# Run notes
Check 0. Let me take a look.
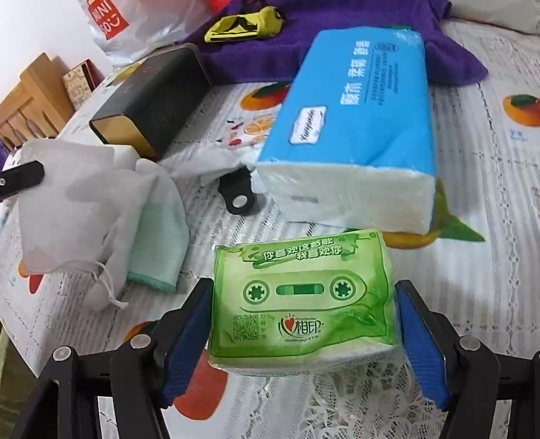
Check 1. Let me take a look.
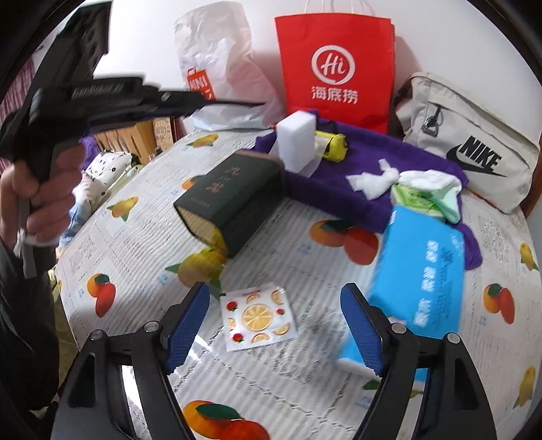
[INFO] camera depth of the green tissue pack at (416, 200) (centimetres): 21.4
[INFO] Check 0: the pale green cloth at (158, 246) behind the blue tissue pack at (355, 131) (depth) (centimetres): 6.2
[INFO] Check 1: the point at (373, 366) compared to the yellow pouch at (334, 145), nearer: point at (373, 366)
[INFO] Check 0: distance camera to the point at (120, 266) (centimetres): 18.3
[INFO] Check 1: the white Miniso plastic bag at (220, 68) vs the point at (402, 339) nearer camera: point at (402, 339)
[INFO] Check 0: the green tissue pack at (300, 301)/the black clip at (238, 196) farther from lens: black clip
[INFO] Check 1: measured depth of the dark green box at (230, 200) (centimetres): 20.2
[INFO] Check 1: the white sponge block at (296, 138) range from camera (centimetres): 24.6
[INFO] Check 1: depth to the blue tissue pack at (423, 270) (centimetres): 13.3
